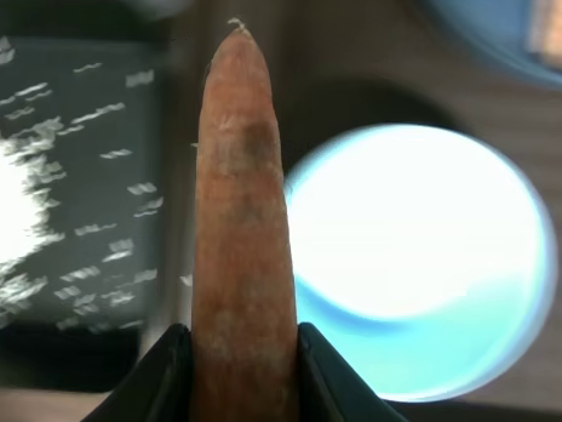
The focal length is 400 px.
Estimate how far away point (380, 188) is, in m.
0.210
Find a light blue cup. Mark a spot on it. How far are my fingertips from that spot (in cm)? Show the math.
Where the fingertips would meet: at (232, 343), depth ≈ 9.5 cm
Light blue cup: at (423, 244), depth ≈ 21.2 cm
Forward = object depth - fingertip depth = 21.2 - 9.5 = 11.7 cm
Right of the fingertips ≈ 10.2 cm
Down from the fingertips ≈ -1.2 cm
Straight-line distance = √(forward² + right² + down²) = √(11.7² + 10.2² + (-1.2)²) = 15.6 cm
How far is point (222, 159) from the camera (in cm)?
9.2
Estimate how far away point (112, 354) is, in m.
0.220
